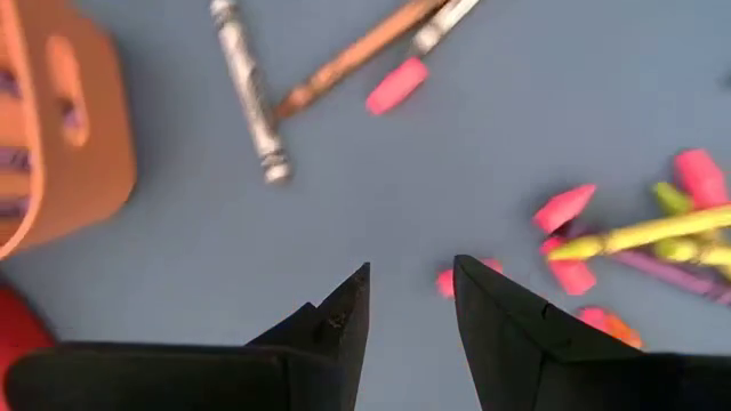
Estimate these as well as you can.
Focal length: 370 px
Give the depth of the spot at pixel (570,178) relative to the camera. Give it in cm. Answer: It's roughly 16.1 centimeters from the lens.
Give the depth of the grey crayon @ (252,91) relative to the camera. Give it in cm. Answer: It's roughly 15.6 centimeters from the lens.
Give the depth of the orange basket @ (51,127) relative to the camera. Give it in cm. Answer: It's roughly 11.0 centimeters from the lens.
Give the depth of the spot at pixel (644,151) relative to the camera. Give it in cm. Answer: It's roughly 15.9 centimeters from the lens.
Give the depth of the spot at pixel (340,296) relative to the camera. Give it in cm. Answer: It's roughly 7.8 centimeters from the lens.
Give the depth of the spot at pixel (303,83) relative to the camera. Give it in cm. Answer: It's roughly 15.7 centimeters from the lens.
